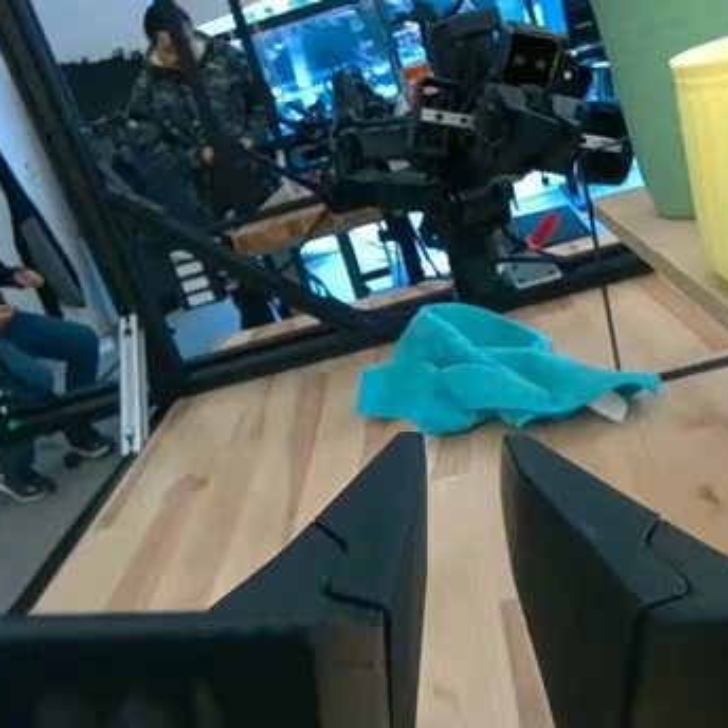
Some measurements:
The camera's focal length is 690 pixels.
- How far forward, along the gripper's axis, is the green cup from the tips of the jaws? [cm]
= 25.8
- Aligning with the green cup. Lateral correction? Vertical correction? [cm] Use signs: + is right and down.
= [11.9, -9.2]
- Fingertips to the teal cloth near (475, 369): how far? [cm]
= 42.1
